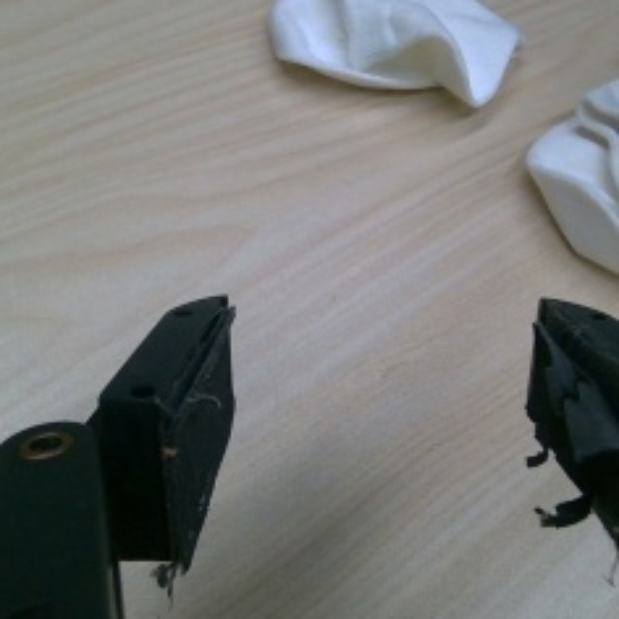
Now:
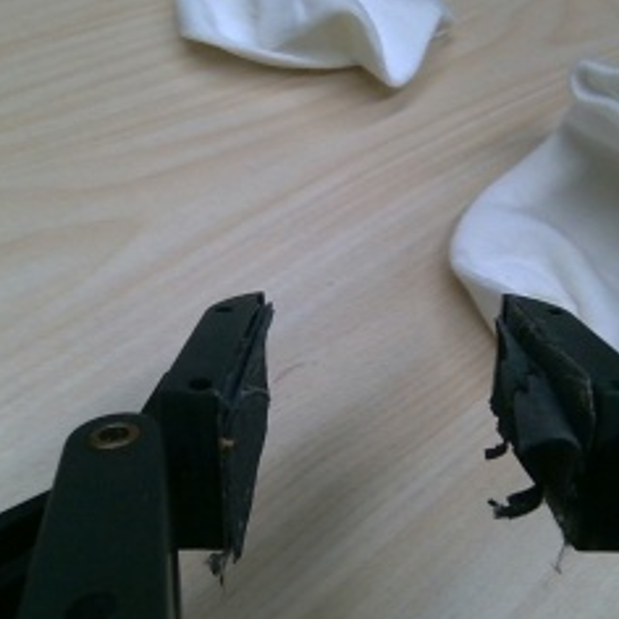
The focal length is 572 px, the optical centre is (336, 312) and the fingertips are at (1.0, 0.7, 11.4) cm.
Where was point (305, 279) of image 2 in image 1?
[403, 284]
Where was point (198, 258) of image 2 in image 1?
[304, 262]
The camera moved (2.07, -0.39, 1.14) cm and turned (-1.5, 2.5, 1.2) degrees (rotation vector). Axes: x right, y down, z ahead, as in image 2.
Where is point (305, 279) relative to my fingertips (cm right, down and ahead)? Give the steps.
Match in image 1: (403, 284)
Lens distortion: small
Corrected for the turn = (403, 284) rotated by (1.5, -2.5, -1.2) degrees = (377, 268)
Shift in x = 377 − 305 = 72 px
Pixels from centre = 377 − 336 = 41 px
Depth = (focal length × move right − pixels from centre × move ahead) / shift = (572 × 2.07 − 41 × 1.14) / 72 = (1184.04 − 46.74) / 72 = 1137.3 / 72 = 15.8 cm
Right of the camera = (x − centre x) × depth / focal length = (305 − 336) × 15.8 / 572 = -0.9 cm
Down from the camera = (y − centre y) × depth / focal length = (279 − 312) × 15.8 / 572 = -0.9 cm
From the fingertips = (right, down, depth) − fingertips = (-0.9, -0.9, 15.8) − (1.0, 0.7, 11.4) = (-1.9, -1.6, 4.4) cm
Between the fingers? no
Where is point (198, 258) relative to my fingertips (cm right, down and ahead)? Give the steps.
Match in image 1: (304, 262)
Lens distortion: small
Corrected for the turn = (304, 262) rotated by (1.5, -2.5, -1.2) degrees = (278, 248)
Shift in x = 278 − 198 = 80 px
Pixels from centre = 278 − 336 = -58 px
Depth = (focal length × move right − pixels from centre × move ahead) / shift = (572 × 2.07 − (-58) × 1.14) / 80 = (1184.04 − (-66.12)) / 80 = 1250.16 / 80 = 15.6 cm
Right of the camera = (x − centre x) × depth / focal length = (198 − 336) × 15.6 / 572 = -3.8 cm
Down from the camera = (y − centre y) × depth / focal length = (258 − 312) × 15.6 / 572 = -1.5 cm
From the fingertips = (right, down, depth) − fingertips = (-3.8, -1.5, 15.6) − (1.0, 0.7, 11.4) = (-4.8, -2.2, 4.2) cm
Between the fingers? no
